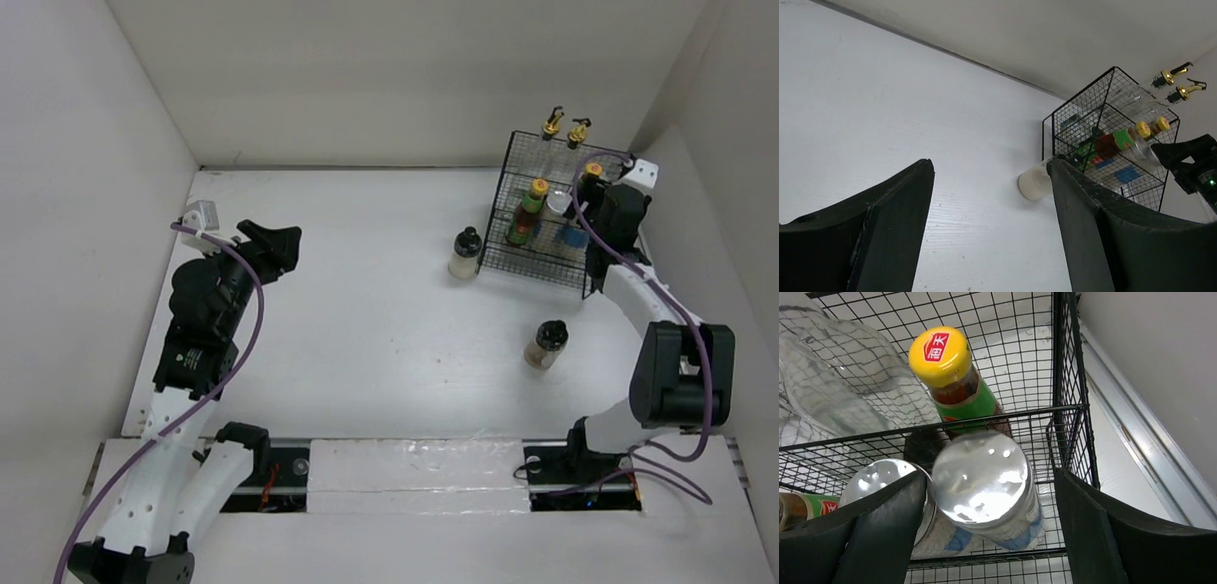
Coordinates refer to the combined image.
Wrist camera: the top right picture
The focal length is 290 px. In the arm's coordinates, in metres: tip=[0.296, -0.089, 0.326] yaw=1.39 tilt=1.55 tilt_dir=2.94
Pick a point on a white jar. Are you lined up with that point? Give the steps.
White jar: at (1033, 182)
Going straight down, the gripper lands at: (852, 274)
Error right in the picture ≈ 0.272 m
Error up in the picture ≈ 0.192 m
Picture right, in the arm's axes = (cos(yaw), sin(yaw)) = (cos(1.39), sin(1.39)) = (0.180, 0.984)
Picture up, in the arm's axes = (-sin(yaw), cos(yaw)) = (-0.984, 0.180)
Move = error right × picture right + error up × picture up = 0.272 × (0.180, 0.984) + 0.192 × (-0.984, 0.180) = (-0.140, 0.302) m
New position = tip + move = (0.296, -0.089) + (-0.140, 0.302) = (0.156, 0.213) m
Distance to move = √((-0.140)² + 0.302²) = 0.333 m
Lined up (within 0.02 m)? 0.333 ≥ 0.02, so no
